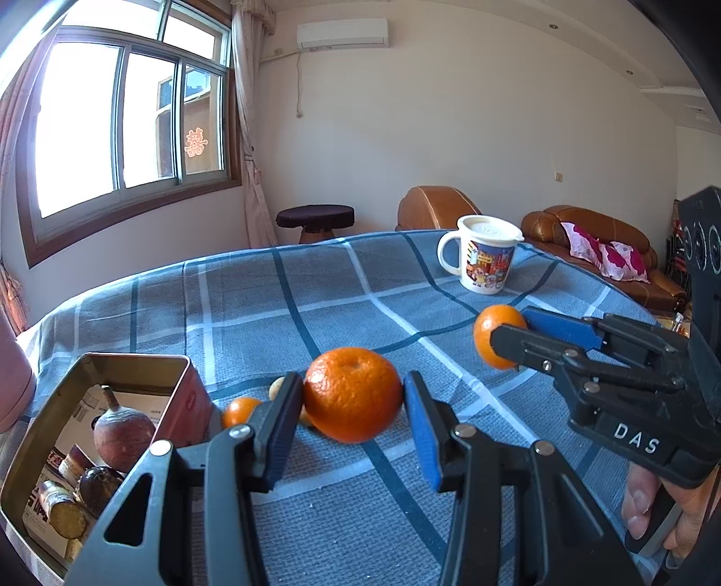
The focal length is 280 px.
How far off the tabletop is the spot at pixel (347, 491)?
0.0cm
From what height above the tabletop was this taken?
16.7cm
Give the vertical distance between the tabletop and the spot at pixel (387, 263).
2.8cm
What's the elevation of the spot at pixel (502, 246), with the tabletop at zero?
8.0cm
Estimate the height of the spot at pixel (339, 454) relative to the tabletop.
0.0cm
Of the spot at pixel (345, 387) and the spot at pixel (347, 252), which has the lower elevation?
the spot at pixel (347, 252)
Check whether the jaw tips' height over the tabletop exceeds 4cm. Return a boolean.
true
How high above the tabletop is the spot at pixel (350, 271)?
2.4cm
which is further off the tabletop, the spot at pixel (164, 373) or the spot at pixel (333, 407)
the spot at pixel (333, 407)
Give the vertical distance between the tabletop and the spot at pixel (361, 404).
8.2cm
